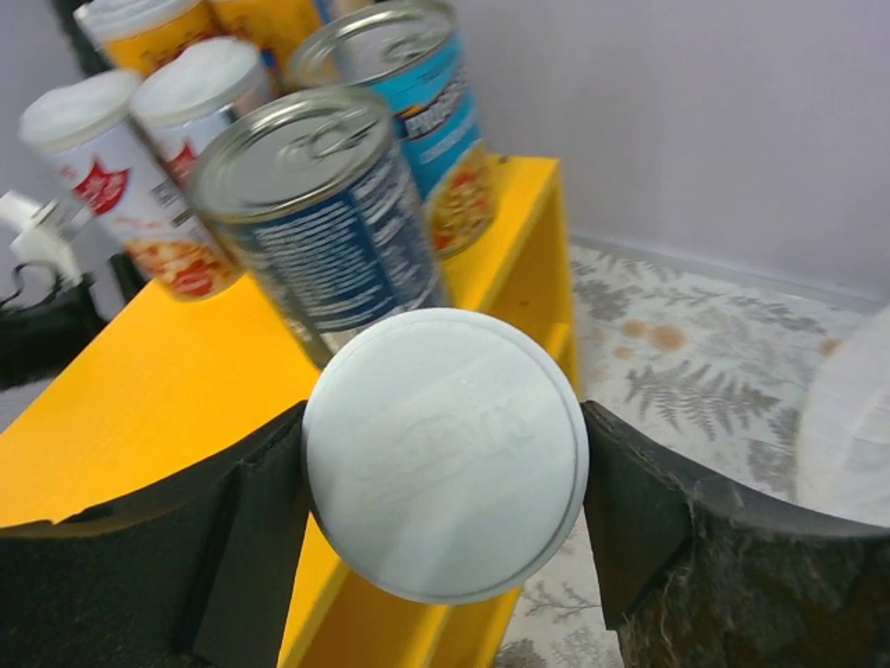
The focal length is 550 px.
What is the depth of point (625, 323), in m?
0.684
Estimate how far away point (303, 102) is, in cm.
23.4
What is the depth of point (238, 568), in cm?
8.6
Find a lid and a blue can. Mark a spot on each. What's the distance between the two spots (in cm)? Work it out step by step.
Lid: pixel (447, 434), depth ≈ 11.5 cm
Blue can: pixel (308, 188), depth ≈ 19.5 cm
Gap across the image ≈ 9.0 cm
Depth gap = 19.5 − 11.5 = 8.0 cm
Distance = √(gap across the image² + depth gap²) = √(9.0² + 8.0²) = 12.0 cm
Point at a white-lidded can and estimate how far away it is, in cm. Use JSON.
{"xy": [78, 128], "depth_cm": 26.4}
